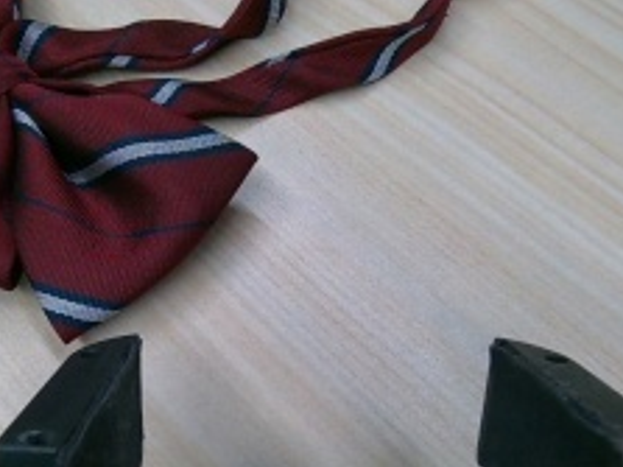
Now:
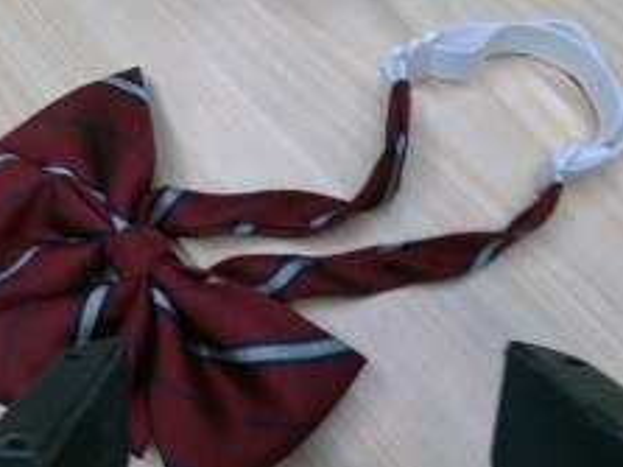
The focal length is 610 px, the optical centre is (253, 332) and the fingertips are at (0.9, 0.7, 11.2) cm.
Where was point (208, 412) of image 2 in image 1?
[82, 226]
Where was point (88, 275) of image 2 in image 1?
out of view
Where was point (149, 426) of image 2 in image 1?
[14, 248]
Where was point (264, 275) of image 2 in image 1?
[140, 93]
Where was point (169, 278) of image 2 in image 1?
[28, 92]
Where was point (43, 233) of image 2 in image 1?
out of view
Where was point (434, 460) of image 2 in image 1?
[352, 272]
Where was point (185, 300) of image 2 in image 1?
[48, 111]
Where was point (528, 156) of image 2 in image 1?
out of view
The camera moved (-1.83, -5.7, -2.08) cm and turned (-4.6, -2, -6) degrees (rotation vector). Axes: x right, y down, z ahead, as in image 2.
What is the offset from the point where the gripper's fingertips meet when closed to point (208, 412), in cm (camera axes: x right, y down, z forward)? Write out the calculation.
Match in image 1: (82, 226)
Lens distortion: small
Corrected for the turn = (82, 226) rotated by (4.6, 2, 6) degrees = (116, 159)
Parallax in y = 159 - 412 = -253 px
Pixels from centre = 159 - 332 = -173 px
Depth = (focal length × move down - pixels from centre × move ahead) / parallax = (610 × (-5.7) - (-173) × (-2.08)) / (-253) = (-3477 - 359.84) / (-253) = -3836.84 / (-253) = 15.2 cm
Right of the camera = (x - centre x) × depth / focal length = (208 - 253) × 15.2 / 610 = -1.1 cm
Down from the camera = (y - centre y) × depth / focal length = (412 - 332) × 15.2 / 610 = 2.0 cm
From the fingertips = (right, down, depth) - fingertips = (-1.1, 2.0, 15.2) - (0.9, 0.7, 11.2) = (-2.0, 1.3, 4.0) cm
Is that point where the fingertips would close? no
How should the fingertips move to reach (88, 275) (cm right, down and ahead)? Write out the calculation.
Match in image 1: out of view, so can't triangulate
Depth by eye ≈ 16.2 cm
Right of the camera = (x - centre x) × depth / focal length = (88 - 253) × 16.2 / 610 = -4.4 cm
Down from the camera = (y - centre y) × depth / focal length = (275 - 332) × 16.2 / 610 = -1.5 cm
From the fingertips = (right, down, depth) - fingertips = (-4.4, -1.5, 16.2) - (0.9, 0.7, 11.2) = (-5.3, -2.2, 5.0) cm
Is that point where the fingertips would close? no
